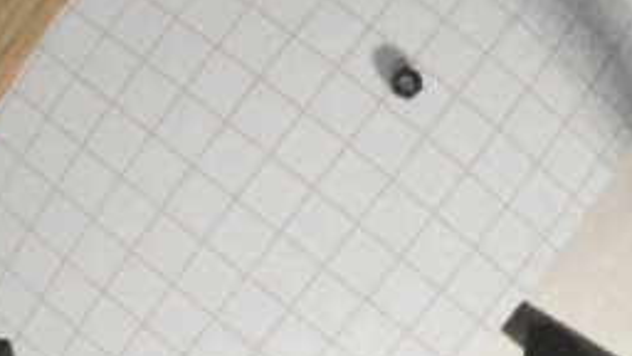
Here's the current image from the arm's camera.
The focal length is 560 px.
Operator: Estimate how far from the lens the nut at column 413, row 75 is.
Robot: 36.2 cm
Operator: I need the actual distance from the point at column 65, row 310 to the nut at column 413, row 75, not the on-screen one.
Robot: 29.7 cm
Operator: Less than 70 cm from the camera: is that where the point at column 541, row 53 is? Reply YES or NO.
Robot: YES
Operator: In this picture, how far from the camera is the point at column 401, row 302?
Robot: 37.1 cm
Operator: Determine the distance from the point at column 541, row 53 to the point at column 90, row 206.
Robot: 33.9 cm
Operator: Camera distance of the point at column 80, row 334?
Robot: 37.1 cm
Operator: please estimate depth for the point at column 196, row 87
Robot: 37.2 cm
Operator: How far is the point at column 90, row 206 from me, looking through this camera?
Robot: 37.2 cm
